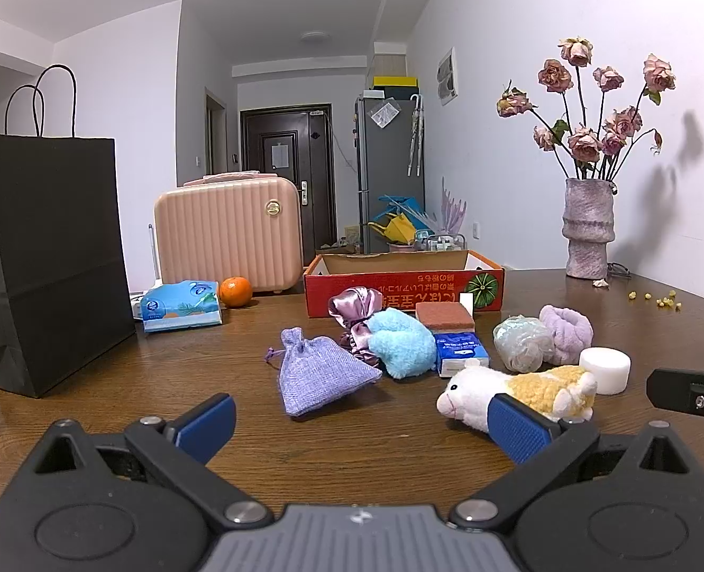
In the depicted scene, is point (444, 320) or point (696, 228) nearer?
point (444, 320)

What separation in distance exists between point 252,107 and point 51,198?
482.7 cm

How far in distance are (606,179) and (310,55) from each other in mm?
4395

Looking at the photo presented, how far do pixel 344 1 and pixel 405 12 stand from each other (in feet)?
1.774

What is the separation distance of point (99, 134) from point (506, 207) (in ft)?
9.858

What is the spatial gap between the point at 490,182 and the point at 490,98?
17.70 inches

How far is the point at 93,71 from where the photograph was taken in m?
2.412

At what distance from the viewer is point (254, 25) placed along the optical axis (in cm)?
316.9

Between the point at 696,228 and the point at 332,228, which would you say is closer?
the point at 696,228

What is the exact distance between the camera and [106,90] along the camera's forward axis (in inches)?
97.19

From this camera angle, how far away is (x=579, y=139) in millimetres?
644

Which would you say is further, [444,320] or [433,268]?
[433,268]

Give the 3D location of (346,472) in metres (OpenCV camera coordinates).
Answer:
(-0.005, 0.138, 0.270)

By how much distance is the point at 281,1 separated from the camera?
2710 mm

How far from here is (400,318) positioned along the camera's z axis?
0.441m

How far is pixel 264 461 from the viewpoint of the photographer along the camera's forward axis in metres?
0.283

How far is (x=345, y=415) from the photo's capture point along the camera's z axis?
0.350 m

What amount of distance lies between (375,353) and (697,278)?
0.806m

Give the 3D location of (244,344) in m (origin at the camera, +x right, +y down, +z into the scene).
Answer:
(-0.151, 0.080, 0.536)

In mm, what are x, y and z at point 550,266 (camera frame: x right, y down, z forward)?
(760, -80, 1381)

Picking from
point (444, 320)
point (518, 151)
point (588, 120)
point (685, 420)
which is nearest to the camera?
point (685, 420)

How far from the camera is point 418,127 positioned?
317.5 centimetres

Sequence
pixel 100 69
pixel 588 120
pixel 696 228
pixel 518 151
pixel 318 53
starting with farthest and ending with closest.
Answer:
pixel 318 53 > pixel 100 69 > pixel 518 151 > pixel 588 120 > pixel 696 228
